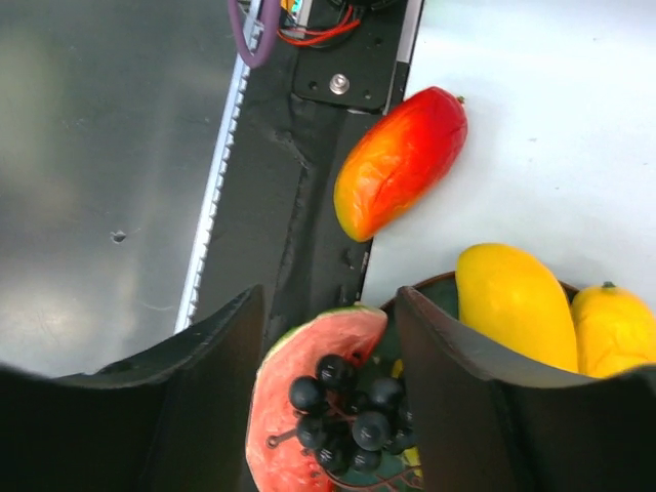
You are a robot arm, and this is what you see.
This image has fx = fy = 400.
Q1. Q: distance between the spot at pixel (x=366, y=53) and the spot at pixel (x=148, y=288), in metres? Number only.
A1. 0.238

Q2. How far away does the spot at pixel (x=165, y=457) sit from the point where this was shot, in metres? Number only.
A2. 0.066

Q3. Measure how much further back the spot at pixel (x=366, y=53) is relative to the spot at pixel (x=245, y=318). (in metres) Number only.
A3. 0.173

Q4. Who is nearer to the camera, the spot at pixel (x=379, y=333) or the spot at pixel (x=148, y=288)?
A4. spot at pixel (x=379, y=333)

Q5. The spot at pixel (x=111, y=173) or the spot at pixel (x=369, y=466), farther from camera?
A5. spot at pixel (x=111, y=173)

